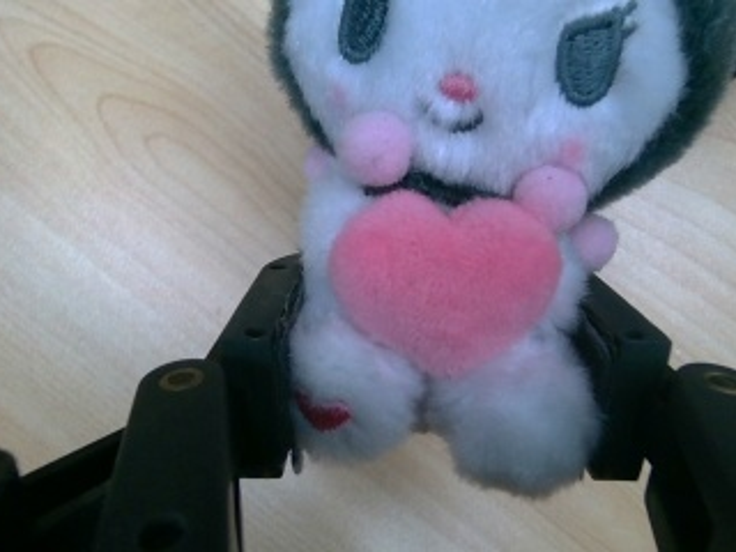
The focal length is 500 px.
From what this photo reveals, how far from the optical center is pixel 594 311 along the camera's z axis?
8.3 centimetres

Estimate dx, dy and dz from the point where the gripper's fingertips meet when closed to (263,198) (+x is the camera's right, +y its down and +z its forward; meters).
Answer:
(-0.049, -0.036, 0.066)

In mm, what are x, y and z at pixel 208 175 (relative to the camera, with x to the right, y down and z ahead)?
(-57, -36, 179)

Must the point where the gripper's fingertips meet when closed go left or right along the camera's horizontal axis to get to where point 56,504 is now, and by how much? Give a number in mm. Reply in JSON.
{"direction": "left", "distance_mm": 52}

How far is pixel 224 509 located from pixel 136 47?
0.584 feet

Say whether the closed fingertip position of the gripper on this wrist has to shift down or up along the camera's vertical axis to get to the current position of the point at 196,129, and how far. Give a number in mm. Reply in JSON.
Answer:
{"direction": "up", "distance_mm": 60}

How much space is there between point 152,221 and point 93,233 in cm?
2.1

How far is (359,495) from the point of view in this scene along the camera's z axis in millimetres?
177

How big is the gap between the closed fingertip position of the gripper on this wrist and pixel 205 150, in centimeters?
11.0

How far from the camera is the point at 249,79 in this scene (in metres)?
0.18

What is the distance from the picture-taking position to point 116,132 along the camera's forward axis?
0.18m

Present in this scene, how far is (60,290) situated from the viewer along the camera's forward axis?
17.8 cm

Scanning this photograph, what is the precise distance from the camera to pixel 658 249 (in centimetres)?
17.6

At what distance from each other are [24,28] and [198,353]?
0.428 feet

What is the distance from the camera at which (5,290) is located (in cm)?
17.8

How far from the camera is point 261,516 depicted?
0.580 ft

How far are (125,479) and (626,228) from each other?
0.573 feet

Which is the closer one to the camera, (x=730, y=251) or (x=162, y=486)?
(x=162, y=486)

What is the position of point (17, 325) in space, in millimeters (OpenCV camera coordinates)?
(-123, 17, 178)

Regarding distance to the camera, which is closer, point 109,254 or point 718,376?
point 718,376

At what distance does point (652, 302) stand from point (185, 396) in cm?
16.7

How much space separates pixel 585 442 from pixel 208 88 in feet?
0.54

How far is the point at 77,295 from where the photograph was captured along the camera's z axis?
0.18 m

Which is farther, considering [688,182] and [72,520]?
[688,182]

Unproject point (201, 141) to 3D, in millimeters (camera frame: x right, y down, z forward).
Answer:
(-59, -48, 179)
